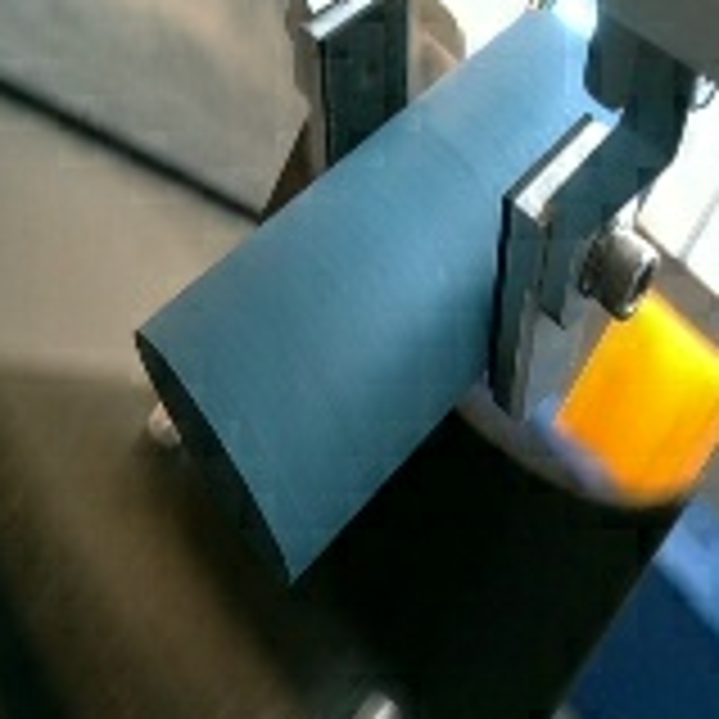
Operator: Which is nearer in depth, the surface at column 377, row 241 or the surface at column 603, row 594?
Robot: The surface at column 377, row 241
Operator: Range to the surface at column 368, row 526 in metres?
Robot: 0.170 m
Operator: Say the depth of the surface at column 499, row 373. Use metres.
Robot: 0.127 m
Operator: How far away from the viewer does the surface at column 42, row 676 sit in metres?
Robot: 0.115 m
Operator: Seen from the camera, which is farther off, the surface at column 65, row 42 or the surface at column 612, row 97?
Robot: The surface at column 65, row 42
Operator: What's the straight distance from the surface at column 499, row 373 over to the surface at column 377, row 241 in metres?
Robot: 0.029 m
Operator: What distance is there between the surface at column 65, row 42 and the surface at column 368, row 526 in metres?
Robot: 0.251 m
